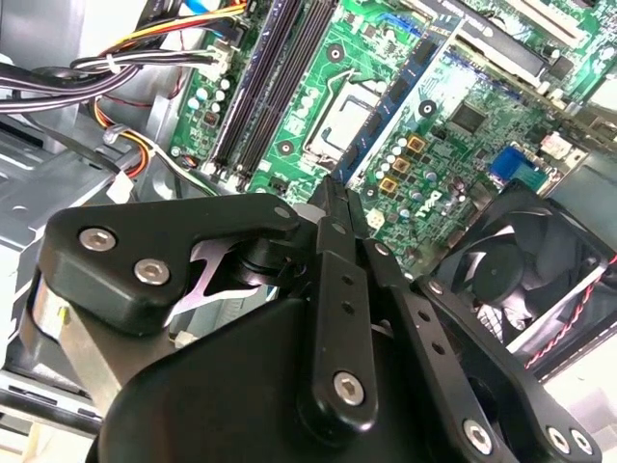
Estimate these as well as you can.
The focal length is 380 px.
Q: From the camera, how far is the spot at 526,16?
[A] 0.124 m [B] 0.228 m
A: B
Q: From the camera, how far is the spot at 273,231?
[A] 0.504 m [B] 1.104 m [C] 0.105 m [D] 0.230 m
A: C
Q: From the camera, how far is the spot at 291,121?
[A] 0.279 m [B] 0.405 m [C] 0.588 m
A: A
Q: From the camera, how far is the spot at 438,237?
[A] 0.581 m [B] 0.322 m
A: B
